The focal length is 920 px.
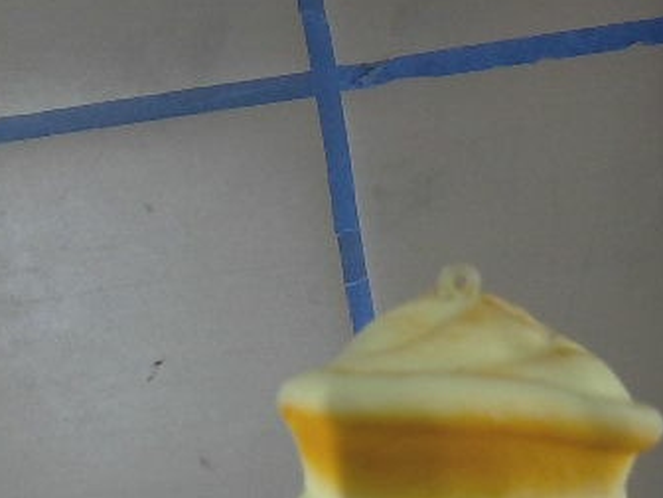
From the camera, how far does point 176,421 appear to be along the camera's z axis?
1.366ft

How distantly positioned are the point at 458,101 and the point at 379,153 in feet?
0.12

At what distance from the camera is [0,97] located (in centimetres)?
38.2

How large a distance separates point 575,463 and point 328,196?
271 millimetres

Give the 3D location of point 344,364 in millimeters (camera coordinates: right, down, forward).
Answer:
(2, 16, 127)

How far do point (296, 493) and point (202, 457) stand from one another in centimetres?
4.7

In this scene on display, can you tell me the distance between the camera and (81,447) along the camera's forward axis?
42.4 centimetres

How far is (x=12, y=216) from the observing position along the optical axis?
1.298ft

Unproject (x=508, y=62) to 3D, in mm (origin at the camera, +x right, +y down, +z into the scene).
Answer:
(69, -73, 361)

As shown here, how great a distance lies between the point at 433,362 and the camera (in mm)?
122

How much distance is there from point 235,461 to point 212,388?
0.124 ft

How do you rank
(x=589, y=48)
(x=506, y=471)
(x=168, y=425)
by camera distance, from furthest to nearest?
(x=168, y=425), (x=589, y=48), (x=506, y=471)

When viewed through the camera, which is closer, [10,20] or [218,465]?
[10,20]

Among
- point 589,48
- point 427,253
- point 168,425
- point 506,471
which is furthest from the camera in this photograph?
point 168,425

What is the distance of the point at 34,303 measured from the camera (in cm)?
40.6

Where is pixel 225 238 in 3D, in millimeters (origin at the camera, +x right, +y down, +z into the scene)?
(-44, -4, 390)

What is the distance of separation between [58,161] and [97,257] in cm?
4.3

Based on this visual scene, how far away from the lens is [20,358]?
16.31 inches

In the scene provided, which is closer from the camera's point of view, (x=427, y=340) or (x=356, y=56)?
(x=427, y=340)

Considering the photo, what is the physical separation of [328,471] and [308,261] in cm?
27.2

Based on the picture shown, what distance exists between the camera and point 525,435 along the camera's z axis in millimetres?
116

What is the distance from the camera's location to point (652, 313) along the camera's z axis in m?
0.38

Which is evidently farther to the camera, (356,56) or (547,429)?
(356,56)
